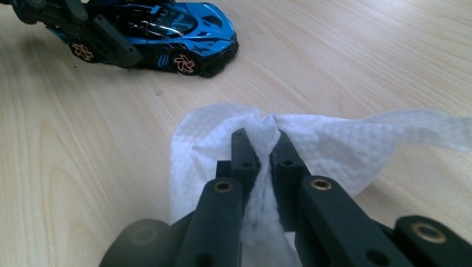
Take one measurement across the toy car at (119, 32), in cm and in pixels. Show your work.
True span: about 14.7 cm
Edge pixels: (47, 27), (237, 42)
Span in pixels = sqrt((237 - 47)^2 + (42 - 27)^2) = 191 px
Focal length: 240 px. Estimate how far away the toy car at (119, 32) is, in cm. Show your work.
Depth = focal length * true span / span in pixels = 240 * 14.7 / 191 = 18.5 cm
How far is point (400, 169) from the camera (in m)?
0.138
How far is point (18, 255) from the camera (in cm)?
12.3
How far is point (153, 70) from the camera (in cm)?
19.8
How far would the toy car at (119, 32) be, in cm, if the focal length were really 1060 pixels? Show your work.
Depth = focal length * true span / span in pixels = 1060 * 14.7 / 191 = 81.6 cm
